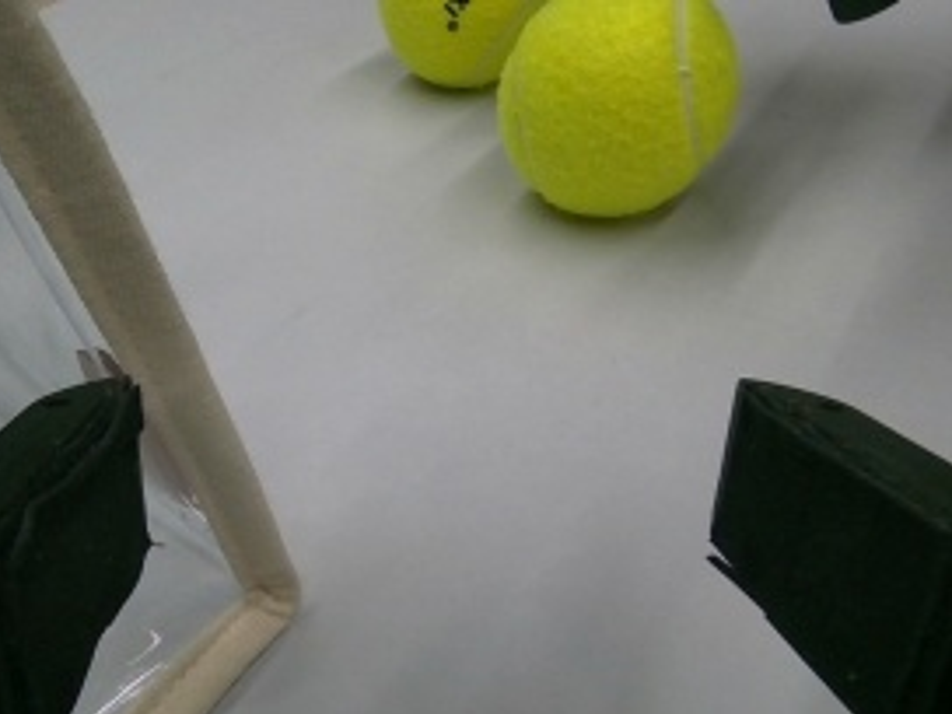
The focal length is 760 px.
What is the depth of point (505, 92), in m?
0.220
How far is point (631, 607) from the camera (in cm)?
14.8
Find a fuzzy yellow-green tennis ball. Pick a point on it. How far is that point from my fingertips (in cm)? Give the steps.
Where the fingertips would meet: pixel (446, 433), depth: about 11.2 cm
Fuzzy yellow-green tennis ball: pixel (617, 96), depth: about 19.8 cm
Ahead = object depth - fingertip depth = 19.8 - 11.2 = 8.6 cm
Right of the fingertips: about 5.3 cm
Down from the fingertips: about -8.7 cm
Straight-line distance = sqrt(ahead^2 + right^2 + down^2) = sqrt(8.6^2 + 5.3^2 + (-8.7)^2) = 13.3 cm
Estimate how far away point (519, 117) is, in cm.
21.4
